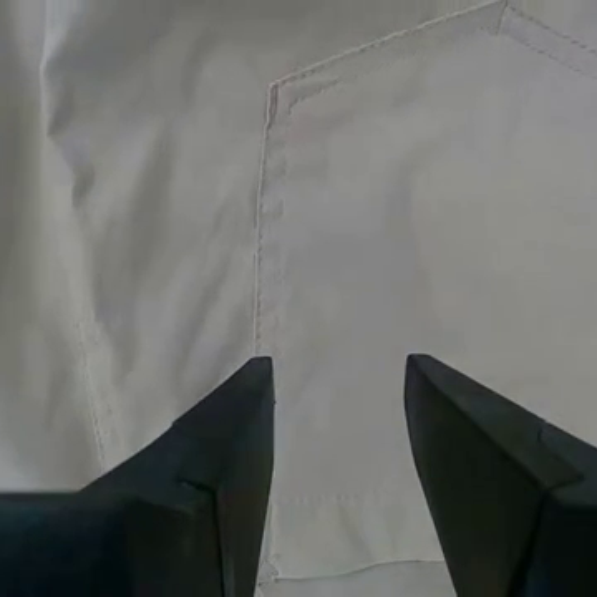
* **side shift to align with the pocket at (475, 198):** 5.2 cm right
* **the pocket at (475, 198) offset from fingertips along pointing direction:** 8.2 cm
* **the pocket at (475, 198) up/down from approach axis (gripper frame):** 2.5 cm up
